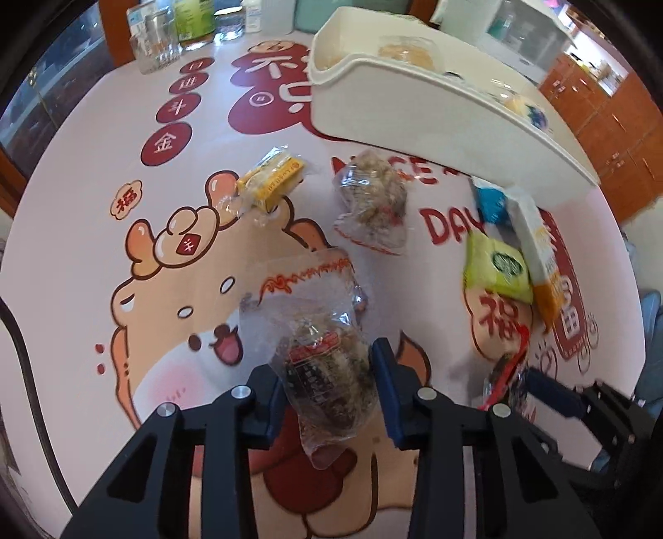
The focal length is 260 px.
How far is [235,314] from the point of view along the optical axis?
5.62 inches

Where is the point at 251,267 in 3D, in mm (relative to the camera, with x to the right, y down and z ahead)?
(-48, -9, 153)

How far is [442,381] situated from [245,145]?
9.19 inches

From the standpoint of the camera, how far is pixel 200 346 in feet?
0.439

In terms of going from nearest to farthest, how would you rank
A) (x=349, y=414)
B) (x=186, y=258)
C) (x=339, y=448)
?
(x=349, y=414), (x=339, y=448), (x=186, y=258)

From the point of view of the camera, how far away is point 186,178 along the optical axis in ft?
0.553

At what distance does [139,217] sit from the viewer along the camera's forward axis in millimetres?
153

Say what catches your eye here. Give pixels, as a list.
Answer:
- glass jar (155, 40)

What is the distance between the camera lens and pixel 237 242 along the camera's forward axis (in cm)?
15.7

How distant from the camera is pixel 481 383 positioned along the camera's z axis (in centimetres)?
14.8

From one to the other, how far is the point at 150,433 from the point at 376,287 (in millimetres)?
142

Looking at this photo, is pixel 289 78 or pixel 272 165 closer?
pixel 272 165

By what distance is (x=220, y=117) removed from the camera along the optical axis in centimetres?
19.6

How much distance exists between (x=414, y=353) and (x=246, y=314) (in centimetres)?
10.5

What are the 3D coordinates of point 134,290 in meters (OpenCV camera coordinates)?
(-0.134, 0.006, 0.137)

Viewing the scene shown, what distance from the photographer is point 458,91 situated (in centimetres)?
12.2

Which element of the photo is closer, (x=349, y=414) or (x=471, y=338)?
(x=349, y=414)

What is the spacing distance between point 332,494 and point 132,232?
0.227 metres
